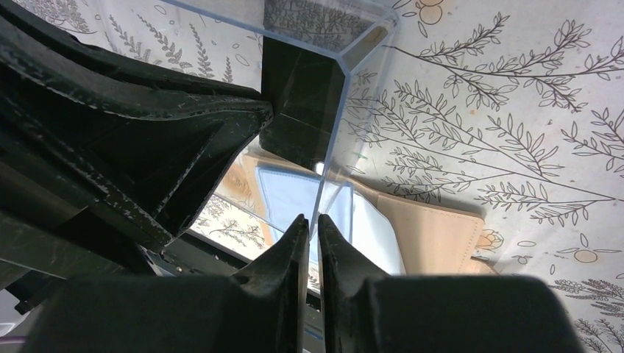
| deeper of point <575, 28> and the card holder at pixel <433, 236> | the card holder at pixel <433, 236> |
| depth reading for point <376, 45> | 13.7 centimetres |
| measured depth of point <204, 159> | 14.1 centimetres |
| farther from camera (point <101, 228> vs point <48, 138>) | point <101, 228> |
| the card holder at pixel <433, 236> to point <575, 28> straight line | 12.2 centimetres |
| point <396, 244> vs point <546, 26> closest | point <546, 26> |
| measured distance point <376, 45> to point <204, 159> | 9.0 centimetres |
